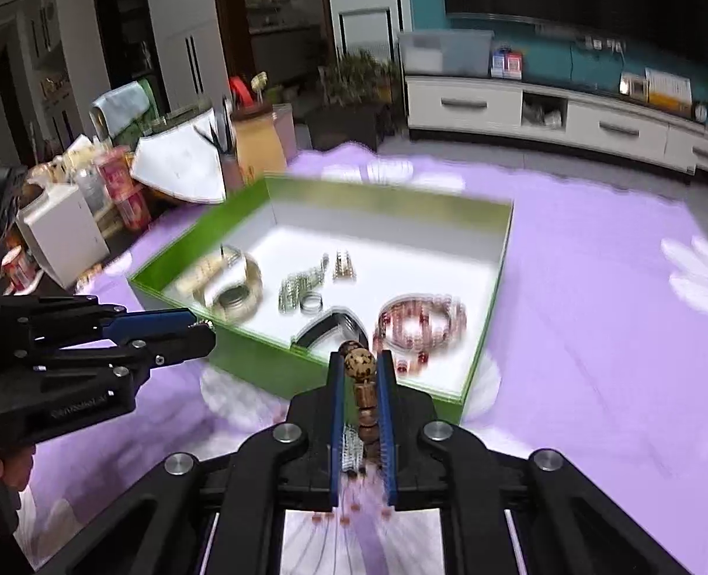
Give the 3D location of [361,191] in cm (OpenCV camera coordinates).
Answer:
(0.8, -9.5, 34.8)

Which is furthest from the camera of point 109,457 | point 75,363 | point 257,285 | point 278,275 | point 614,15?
point 614,15

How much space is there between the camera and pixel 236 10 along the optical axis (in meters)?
2.01

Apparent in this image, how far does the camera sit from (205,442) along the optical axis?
227mm

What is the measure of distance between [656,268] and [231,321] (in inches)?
17.77

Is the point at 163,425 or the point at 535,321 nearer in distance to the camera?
the point at 163,425

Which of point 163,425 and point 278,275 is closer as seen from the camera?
point 163,425

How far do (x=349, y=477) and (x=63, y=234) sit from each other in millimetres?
484

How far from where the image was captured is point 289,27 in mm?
2867

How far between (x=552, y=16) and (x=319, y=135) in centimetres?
148.0

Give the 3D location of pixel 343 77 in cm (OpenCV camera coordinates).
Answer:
(-6.8, -118.4, 179.1)

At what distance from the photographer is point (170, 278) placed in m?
0.30

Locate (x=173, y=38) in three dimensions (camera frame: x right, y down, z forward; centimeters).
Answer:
(-150.2, -201.1, 214.4)

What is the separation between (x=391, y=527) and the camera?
17.4 cm

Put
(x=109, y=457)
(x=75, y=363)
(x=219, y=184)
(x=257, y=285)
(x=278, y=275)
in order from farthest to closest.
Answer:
(x=219, y=184) > (x=278, y=275) > (x=257, y=285) > (x=109, y=457) > (x=75, y=363)

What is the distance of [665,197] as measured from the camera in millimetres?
1214

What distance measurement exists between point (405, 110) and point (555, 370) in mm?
1951

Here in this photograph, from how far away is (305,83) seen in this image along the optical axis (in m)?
3.38

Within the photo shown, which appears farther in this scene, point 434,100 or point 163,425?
point 434,100

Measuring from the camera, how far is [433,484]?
0.224ft

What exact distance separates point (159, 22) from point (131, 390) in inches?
131.38

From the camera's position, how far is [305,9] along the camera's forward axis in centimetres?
313.9

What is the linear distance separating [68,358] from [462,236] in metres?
0.32
